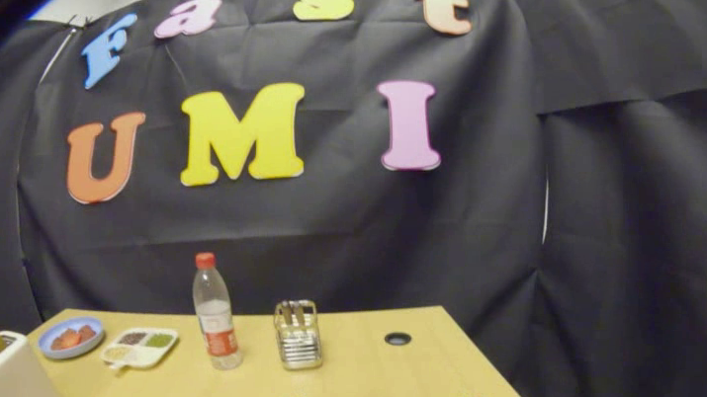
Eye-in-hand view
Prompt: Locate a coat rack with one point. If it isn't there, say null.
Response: null

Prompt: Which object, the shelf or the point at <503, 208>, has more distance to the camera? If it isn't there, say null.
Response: null

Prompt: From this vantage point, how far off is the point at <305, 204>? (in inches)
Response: 33.8 inches

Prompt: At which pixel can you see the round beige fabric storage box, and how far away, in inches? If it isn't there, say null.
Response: null

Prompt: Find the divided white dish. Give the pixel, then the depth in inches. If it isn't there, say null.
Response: <139, 347>, 19.0 inches

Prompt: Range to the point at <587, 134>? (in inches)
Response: 25.2 inches

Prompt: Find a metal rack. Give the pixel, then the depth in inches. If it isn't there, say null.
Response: <297, 335>, 18.4 inches

